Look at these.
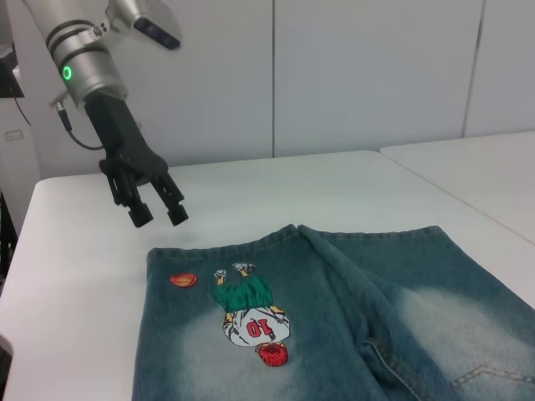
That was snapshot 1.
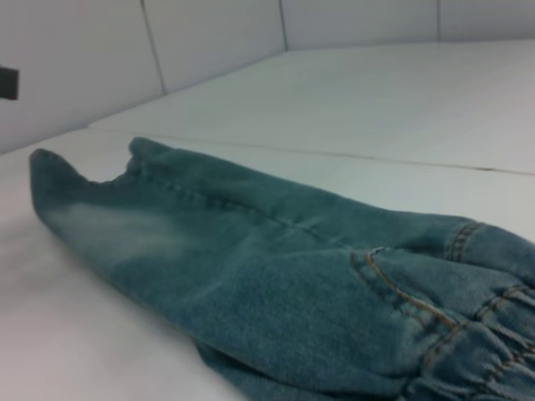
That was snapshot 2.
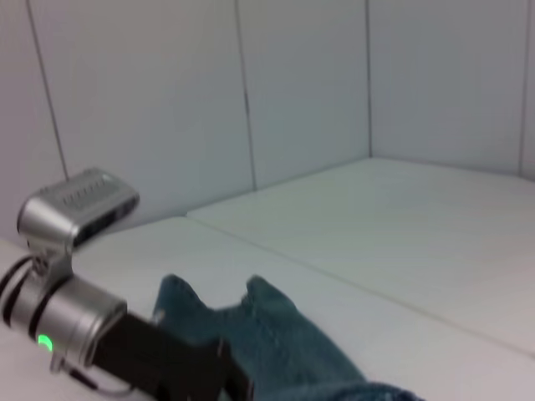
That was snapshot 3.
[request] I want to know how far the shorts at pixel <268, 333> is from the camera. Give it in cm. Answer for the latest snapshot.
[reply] 53.9
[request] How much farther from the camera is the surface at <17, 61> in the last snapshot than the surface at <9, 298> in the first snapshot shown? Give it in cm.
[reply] 27.2
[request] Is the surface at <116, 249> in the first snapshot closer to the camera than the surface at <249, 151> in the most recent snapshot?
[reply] yep
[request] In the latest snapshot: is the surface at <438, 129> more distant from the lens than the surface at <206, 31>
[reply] yep
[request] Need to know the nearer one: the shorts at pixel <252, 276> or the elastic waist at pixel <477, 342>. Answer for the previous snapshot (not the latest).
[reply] elastic waist
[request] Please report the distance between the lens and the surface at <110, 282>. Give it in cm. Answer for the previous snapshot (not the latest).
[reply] 33.6
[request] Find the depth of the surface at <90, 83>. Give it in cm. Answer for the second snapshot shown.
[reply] 88.5
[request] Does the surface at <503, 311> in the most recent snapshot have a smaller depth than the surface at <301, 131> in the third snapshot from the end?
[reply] yep
